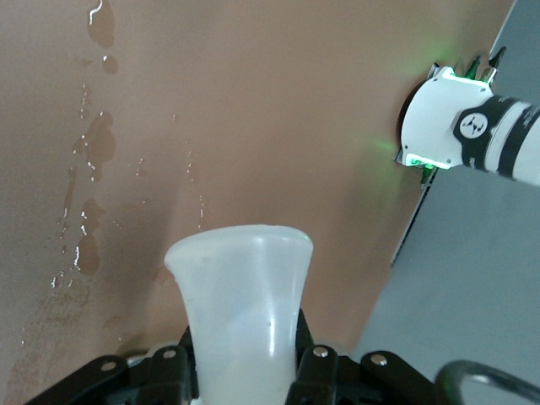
Q1. How do pixel column 163, row 67 and pixel column 272, row 283 compare, which is closer to the camera?
A1. pixel column 272, row 283

Q2. Which of pixel column 110, row 200 and pixel column 115, row 339 is at the front, depth-wise?
A2. pixel column 110, row 200

Q3. how far between pixel column 160, row 248 and pixel column 272, row 283
(Unit: centimetres) Round it. Digits only.
A3. 29

Q4. Depth of pixel column 250, row 197 from the viewer? (Unit: centimetres) Round it. Digits only.
A4. 43

